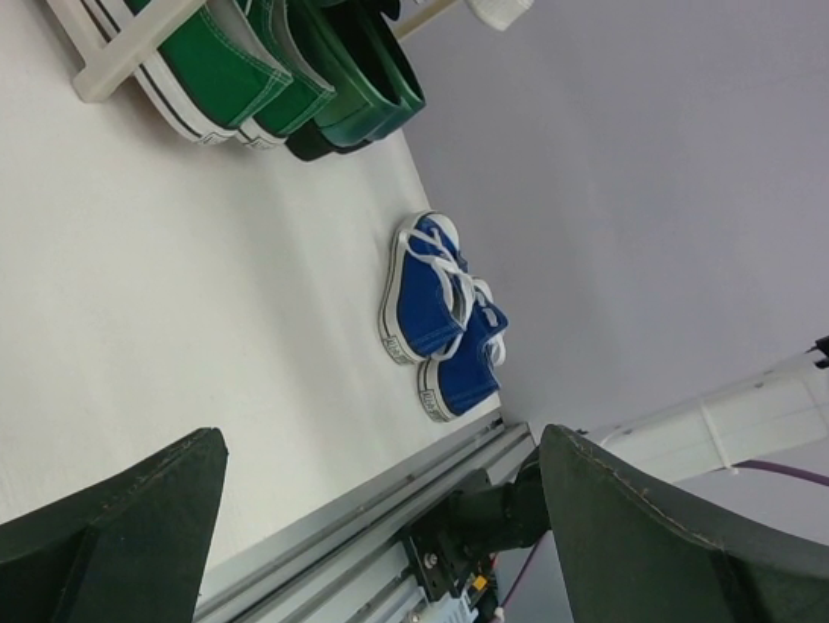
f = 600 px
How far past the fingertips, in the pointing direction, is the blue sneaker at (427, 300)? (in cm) 34.7
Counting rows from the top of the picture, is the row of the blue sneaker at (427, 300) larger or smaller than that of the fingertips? smaller
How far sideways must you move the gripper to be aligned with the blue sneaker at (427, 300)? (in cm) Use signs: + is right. 4.6
